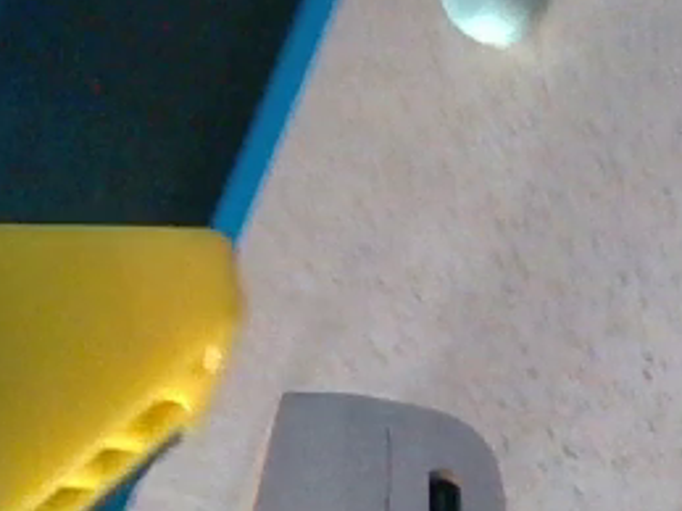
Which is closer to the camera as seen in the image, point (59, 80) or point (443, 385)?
point (443, 385)

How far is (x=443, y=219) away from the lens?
46.0 centimetres

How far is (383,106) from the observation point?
1.787 feet

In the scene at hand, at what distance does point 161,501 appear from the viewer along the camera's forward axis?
24.43 inches

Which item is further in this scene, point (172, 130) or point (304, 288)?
point (172, 130)

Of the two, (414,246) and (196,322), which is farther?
(414,246)

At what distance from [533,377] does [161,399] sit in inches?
9.49

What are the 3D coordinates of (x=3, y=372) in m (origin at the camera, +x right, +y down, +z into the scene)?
(-0.053, 0.018, 0.159)

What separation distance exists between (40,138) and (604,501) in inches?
18.24

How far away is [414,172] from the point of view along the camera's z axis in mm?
494

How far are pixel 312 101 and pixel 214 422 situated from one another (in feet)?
0.65

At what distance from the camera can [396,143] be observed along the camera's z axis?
518 mm

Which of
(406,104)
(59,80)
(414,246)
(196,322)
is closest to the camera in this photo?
(196,322)

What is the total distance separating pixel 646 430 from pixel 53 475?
217 millimetres

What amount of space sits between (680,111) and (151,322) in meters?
0.26

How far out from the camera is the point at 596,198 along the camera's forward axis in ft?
1.24

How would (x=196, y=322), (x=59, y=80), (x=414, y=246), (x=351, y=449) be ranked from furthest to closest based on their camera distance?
1. (x=59, y=80)
2. (x=414, y=246)
3. (x=196, y=322)
4. (x=351, y=449)

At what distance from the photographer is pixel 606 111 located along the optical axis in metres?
0.39

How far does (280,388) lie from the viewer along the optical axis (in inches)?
21.14

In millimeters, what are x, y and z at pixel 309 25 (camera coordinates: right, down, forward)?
(-21, -148, 685)

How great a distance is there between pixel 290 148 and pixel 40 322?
1.562 ft

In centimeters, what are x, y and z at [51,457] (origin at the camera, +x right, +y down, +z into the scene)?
(-4.5, 3.1, 15.7)

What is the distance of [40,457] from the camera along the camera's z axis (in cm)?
15.7
